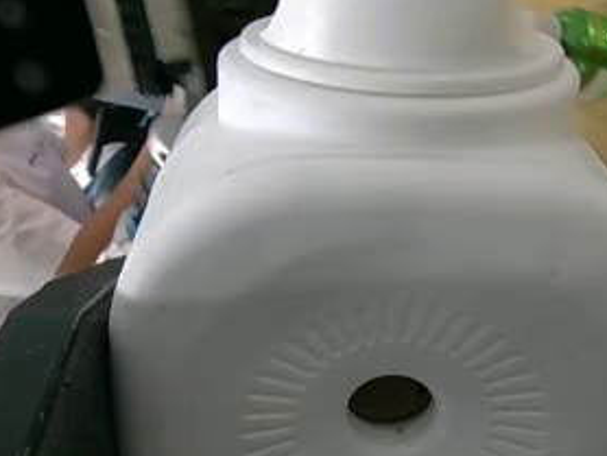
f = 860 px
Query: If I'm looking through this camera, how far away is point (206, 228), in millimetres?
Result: 75 millimetres
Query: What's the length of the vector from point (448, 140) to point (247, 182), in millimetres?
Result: 18 millimetres
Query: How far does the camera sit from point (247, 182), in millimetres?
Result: 75 millimetres
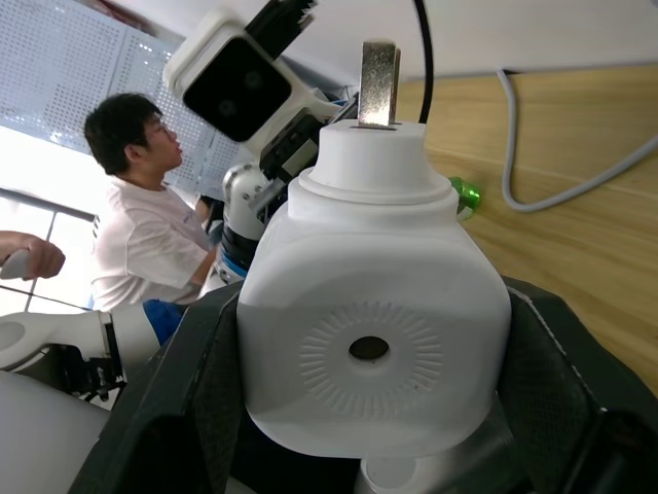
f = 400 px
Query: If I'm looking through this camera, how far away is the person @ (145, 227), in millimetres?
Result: 982 millimetres
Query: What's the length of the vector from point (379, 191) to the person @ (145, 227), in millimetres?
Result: 1016 millimetres
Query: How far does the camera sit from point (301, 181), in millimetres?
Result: 86 millimetres
